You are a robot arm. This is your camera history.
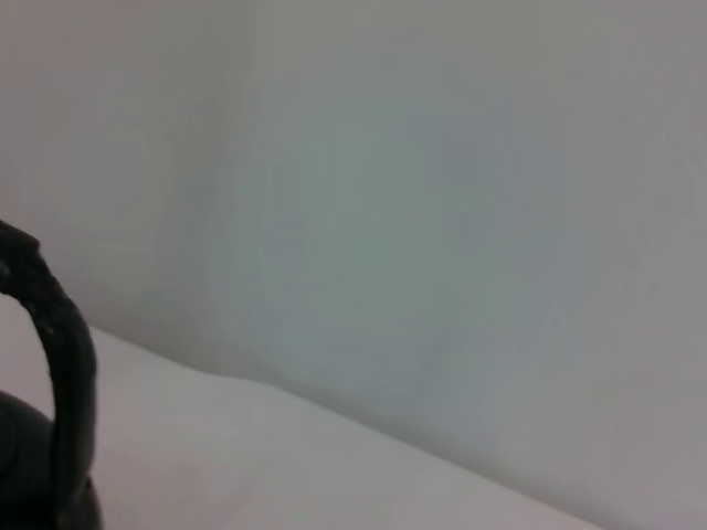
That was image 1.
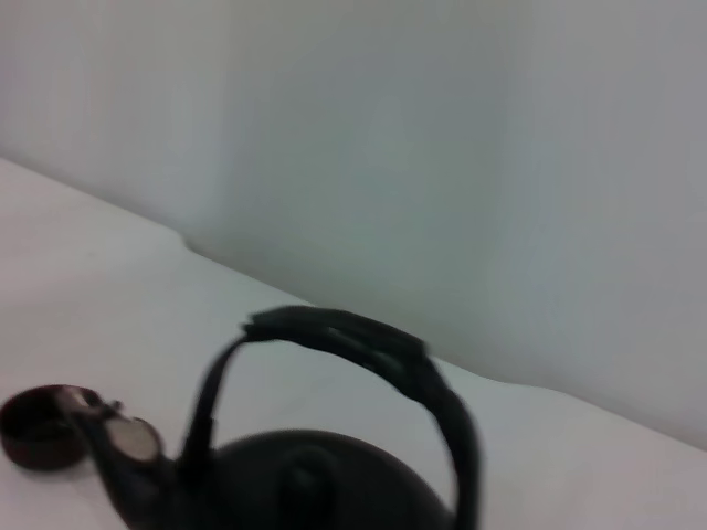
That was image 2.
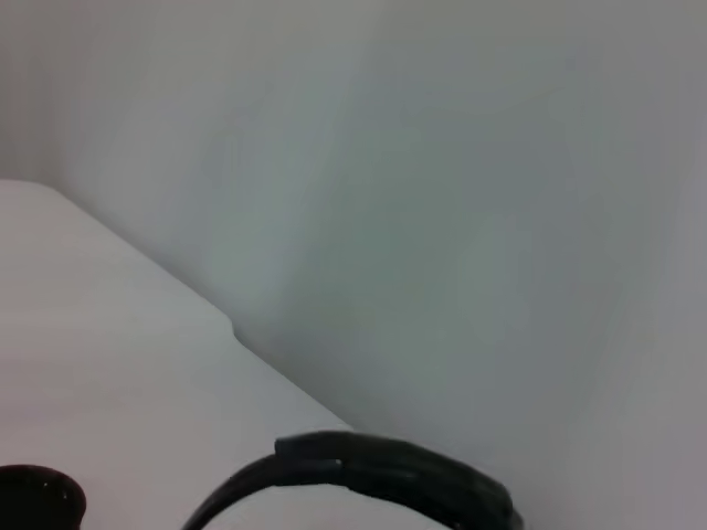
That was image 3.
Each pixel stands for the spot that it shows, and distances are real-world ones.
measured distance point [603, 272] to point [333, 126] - 24.6 cm
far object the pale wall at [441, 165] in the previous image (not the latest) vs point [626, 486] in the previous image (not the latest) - the pale wall at [441, 165] in the previous image (not the latest)
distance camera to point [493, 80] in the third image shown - 44.1 cm
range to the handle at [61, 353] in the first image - 18.2 cm
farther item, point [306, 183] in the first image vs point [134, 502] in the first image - point [306, 183] in the first image
